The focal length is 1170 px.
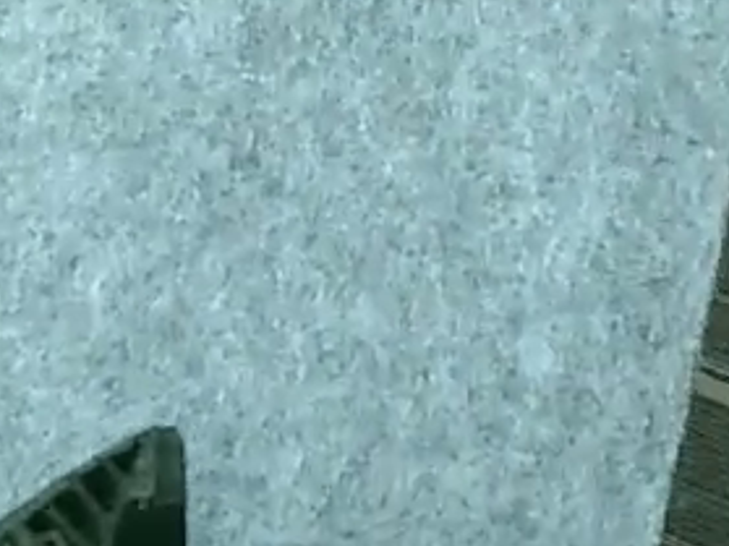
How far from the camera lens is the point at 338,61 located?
8.07 inches

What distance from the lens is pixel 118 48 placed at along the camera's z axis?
19.3 cm

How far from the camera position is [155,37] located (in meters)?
0.196

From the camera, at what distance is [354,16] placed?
0.685 ft
